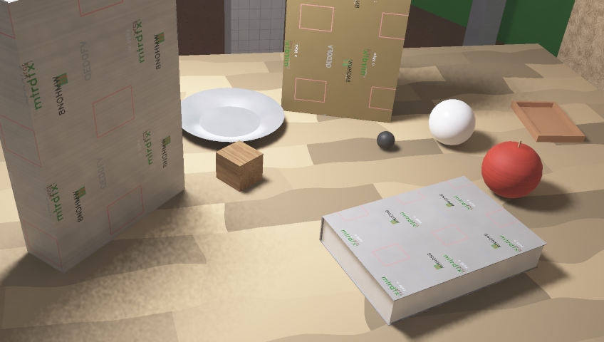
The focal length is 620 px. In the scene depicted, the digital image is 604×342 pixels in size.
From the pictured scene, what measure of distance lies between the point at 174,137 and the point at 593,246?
0.518 metres

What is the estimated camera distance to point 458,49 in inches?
48.04

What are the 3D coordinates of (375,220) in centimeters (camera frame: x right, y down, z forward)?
(8.3, 5.6, 70.4)

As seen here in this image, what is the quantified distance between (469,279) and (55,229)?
42.6 centimetres

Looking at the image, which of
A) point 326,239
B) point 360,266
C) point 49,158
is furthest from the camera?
point 326,239

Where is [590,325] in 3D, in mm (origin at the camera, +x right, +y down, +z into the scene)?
(298, 159, 643)

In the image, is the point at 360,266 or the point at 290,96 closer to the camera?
the point at 360,266

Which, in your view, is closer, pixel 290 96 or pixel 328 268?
pixel 328 268

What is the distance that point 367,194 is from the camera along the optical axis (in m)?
0.805

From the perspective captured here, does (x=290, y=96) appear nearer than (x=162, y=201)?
No

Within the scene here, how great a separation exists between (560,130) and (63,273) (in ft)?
2.453

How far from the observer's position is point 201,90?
1.009 meters

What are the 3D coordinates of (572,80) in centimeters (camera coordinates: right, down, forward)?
(49.4, -16.6, 113.8)

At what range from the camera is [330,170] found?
84.4 centimetres

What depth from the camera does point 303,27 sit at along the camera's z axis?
0.891m

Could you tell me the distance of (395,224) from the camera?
0.701m

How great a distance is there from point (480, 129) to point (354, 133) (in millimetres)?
202

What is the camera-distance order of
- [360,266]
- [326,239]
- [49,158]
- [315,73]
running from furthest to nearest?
1. [315,73]
2. [326,239]
3. [360,266]
4. [49,158]

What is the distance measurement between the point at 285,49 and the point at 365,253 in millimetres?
380

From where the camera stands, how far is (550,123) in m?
0.989

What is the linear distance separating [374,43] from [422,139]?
0.159 metres

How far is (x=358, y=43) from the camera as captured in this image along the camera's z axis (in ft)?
2.934

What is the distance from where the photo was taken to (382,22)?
34.38 inches
